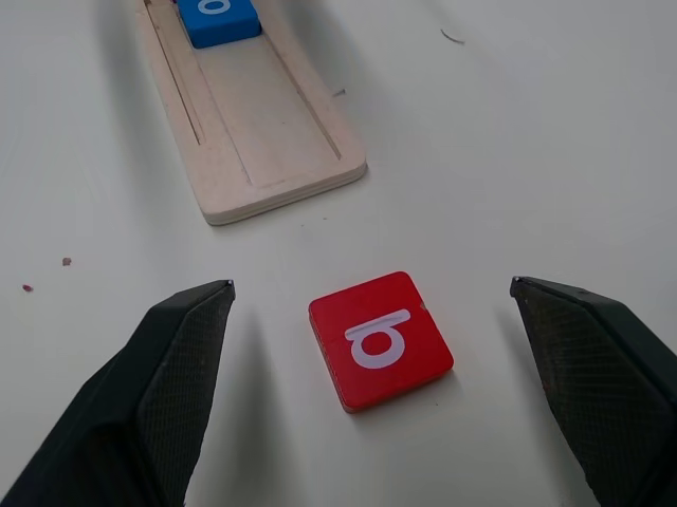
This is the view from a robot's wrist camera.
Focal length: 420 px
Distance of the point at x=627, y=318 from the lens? Roughly 7cm
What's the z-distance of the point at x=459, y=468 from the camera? Roughly 10cm
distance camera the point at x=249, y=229 Roughly 15cm
